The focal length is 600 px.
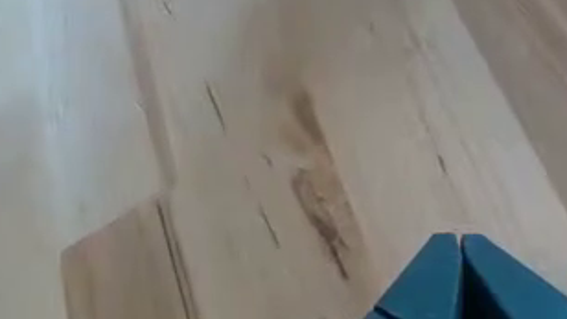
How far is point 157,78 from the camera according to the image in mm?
188

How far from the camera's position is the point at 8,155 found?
21.2cm

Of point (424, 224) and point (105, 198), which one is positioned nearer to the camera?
point (424, 224)

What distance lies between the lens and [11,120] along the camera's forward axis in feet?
0.712

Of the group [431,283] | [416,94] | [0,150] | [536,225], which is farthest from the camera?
[0,150]

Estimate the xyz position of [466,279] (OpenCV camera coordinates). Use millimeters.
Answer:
(27, 18, 85)

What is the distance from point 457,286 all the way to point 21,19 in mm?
203

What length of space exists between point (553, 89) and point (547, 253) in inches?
1.43

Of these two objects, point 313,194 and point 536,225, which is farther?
point 313,194

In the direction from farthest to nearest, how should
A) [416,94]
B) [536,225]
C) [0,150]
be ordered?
[0,150], [416,94], [536,225]

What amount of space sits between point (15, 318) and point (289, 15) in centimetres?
11.5

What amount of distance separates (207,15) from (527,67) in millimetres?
99

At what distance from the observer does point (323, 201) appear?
0.475 ft

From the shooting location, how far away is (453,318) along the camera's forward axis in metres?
0.070

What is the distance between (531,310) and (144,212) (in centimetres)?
12.3

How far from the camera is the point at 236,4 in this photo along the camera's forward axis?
0.593ft

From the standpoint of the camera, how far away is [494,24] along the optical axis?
0.441ft

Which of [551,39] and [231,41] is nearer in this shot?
[551,39]

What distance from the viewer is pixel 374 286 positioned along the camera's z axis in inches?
5.16

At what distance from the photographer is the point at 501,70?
13.0 centimetres

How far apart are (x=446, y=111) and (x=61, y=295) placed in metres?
0.118

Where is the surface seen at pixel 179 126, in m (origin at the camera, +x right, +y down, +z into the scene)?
(-0.028, -0.009, 0.177)

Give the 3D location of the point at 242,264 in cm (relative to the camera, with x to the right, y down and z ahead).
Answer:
(-0.9, 2.6, 15.1)
